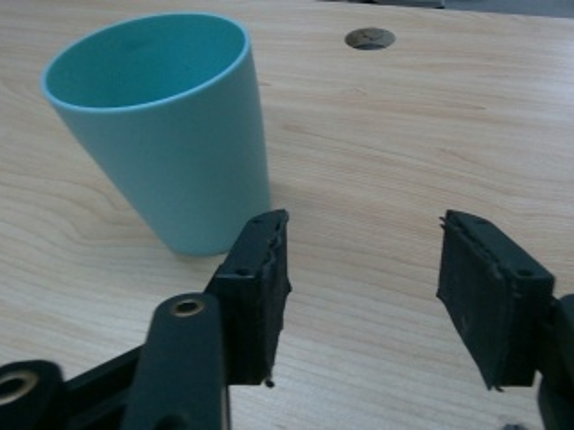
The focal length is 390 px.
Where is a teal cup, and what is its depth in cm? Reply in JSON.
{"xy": [151, 85], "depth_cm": 20.8}
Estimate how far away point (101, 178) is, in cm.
26.6
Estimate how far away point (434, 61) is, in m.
0.346
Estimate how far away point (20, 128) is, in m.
0.314
